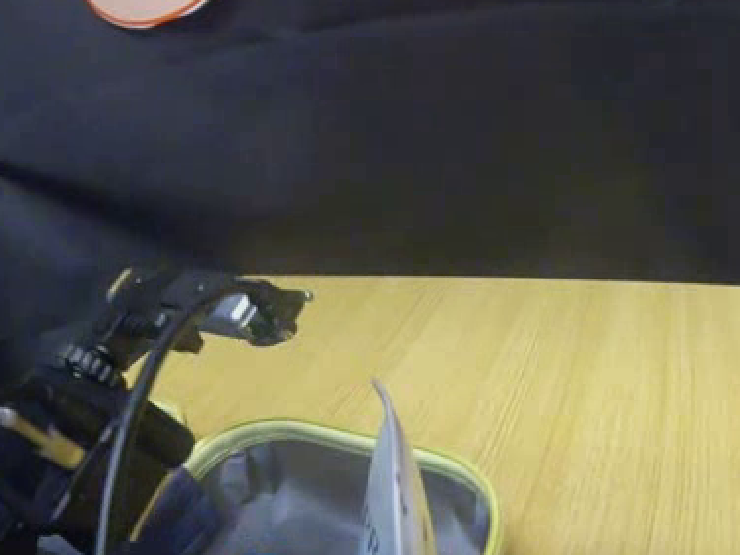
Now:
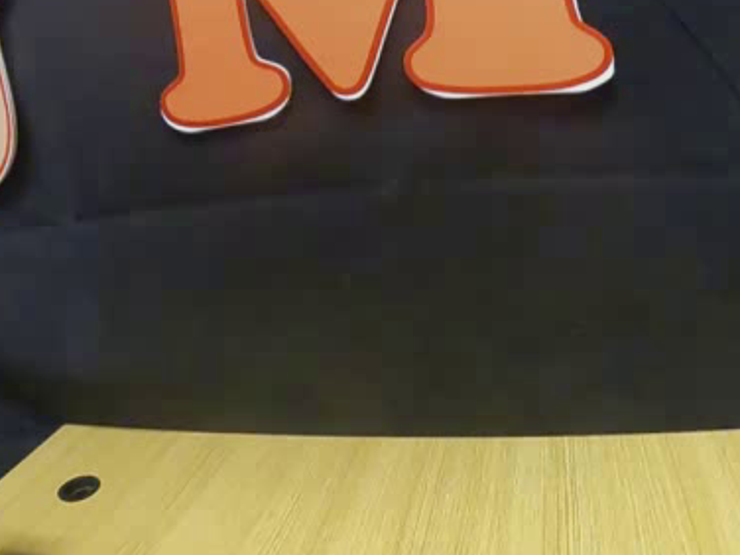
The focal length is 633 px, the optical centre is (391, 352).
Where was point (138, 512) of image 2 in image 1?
[348, 355]
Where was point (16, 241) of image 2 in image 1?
[220, 62]
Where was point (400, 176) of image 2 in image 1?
out of view
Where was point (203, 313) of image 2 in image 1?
[446, 134]
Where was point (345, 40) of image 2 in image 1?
out of view
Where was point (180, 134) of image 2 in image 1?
out of view
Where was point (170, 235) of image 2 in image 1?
[419, 45]
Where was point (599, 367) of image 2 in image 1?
out of view
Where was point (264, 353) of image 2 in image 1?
[510, 180]
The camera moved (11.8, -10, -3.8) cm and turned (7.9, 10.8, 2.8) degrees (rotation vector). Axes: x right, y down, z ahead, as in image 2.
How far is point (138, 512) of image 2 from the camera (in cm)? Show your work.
Match in image 1: (348, 355)
Lens distortion: too large to triangulate
Estimated depth ≈ 59.2 cm
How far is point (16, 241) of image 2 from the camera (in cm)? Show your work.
Match in image 1: (220, 62)
Lens distortion: too large to triangulate
Estimated depth ≈ 56.8 cm
